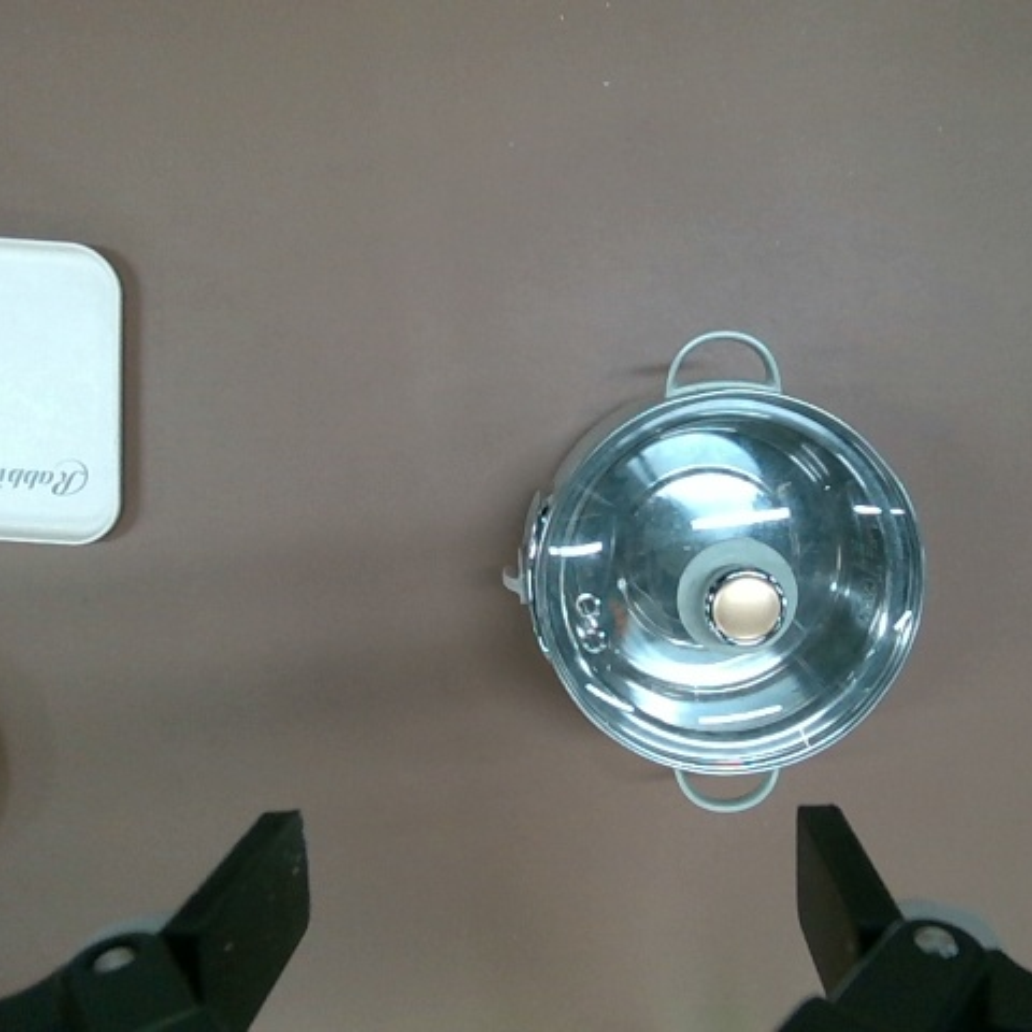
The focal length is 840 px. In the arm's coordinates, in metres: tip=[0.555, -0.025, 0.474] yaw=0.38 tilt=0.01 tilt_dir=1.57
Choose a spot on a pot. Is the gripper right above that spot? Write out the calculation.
Pot: pixel (714, 579)
Where the gripper would land: (583, 545)
Offset right in the image ≈ 0.074 m
Offset up in the image ≈ -0.008 m
Image right, in the arm's axes = (cos(yaw), sin(yaw)) = (cos(0.38), sin(0.38)) = (0.929, 0.371)
Image up, in the arm's axes = (-sin(yaw), cos(yaw)) = (-0.371, 0.929)
Move = offset right × image right + offset up × image up = 0.074 × (0.929, 0.371) + (-0.008) × (-0.371, 0.929) = (0.072, 0.020) m
New position = tip + move = (0.555, -0.025) + (0.072, 0.020) = (0.627, -0.005) m
Length of the move = √(0.072² + 0.020²) = 0.075 m
Lined up (within 0.02 m)? 0.075 ≥ 0.02, so no
